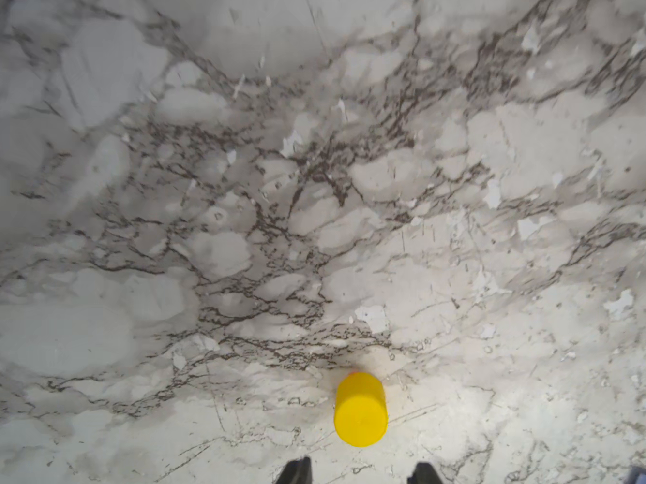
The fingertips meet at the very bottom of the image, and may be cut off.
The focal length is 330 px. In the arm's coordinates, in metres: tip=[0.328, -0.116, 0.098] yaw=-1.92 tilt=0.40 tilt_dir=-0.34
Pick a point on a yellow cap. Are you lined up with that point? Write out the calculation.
Yellow cap: pixel (362, 418)
Where the gripper would land: (356, 398)
Error right in the picture ≈ 0.002 m
Error up in the picture ≈ -0.009 m
Picture right, in the arm's axes = (cos(yaw), sin(yaw)) = (cos(-1.92), sin(-1.92)) = (-0.342, -0.940)
Picture up, in the arm's axes = (-sin(yaw), cos(yaw)) = (0.940, -0.342)
Move = error right × picture right + error up × picture up = 0.002 × (-0.342, -0.940) + (-0.009) × (0.940, -0.342) = (-0.009, 0.001) m
Target = tip + move = (0.328, -0.116) + (-0.009, 0.001) = (0.319, -0.115) m
Length of the move = √((-0.009)² + 0.001²) = 0.009 m
Lined up (within 0.02 m)? 0.009 < 0.02, so yes
